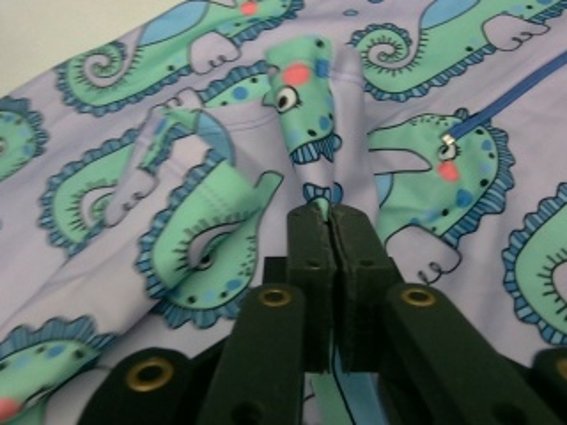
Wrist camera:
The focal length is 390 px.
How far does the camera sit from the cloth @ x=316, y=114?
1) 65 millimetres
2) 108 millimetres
2)

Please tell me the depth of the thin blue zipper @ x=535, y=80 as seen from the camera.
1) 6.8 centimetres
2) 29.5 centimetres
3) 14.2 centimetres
3)

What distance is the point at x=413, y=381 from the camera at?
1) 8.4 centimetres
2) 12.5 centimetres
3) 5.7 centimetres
3)

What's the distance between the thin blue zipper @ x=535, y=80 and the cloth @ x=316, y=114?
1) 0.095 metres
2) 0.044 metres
1)

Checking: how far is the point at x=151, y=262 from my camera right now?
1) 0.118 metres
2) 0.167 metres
1)

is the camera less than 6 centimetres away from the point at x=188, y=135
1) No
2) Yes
1)

